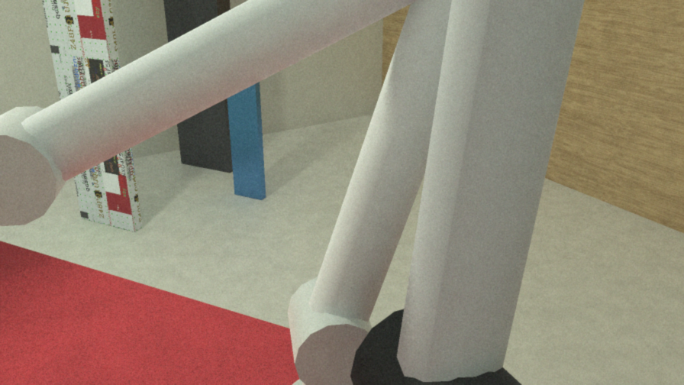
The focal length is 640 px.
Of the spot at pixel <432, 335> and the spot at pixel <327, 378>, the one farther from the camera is the spot at pixel <327, 378>.
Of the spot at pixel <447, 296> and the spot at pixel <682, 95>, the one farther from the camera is the spot at pixel <682, 95>.
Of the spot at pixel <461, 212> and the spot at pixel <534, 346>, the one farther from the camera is the spot at pixel <534, 346>.
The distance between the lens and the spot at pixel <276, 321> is 210.1 cm.
